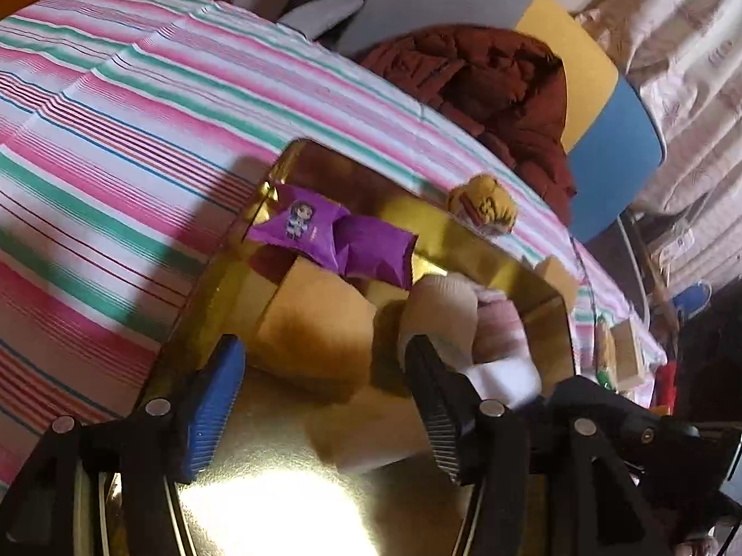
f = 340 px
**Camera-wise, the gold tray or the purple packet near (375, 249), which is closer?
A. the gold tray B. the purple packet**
A.

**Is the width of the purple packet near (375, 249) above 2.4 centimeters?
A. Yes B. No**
A.

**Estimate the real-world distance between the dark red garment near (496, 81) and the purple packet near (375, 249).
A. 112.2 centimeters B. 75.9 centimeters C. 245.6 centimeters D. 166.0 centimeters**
B.

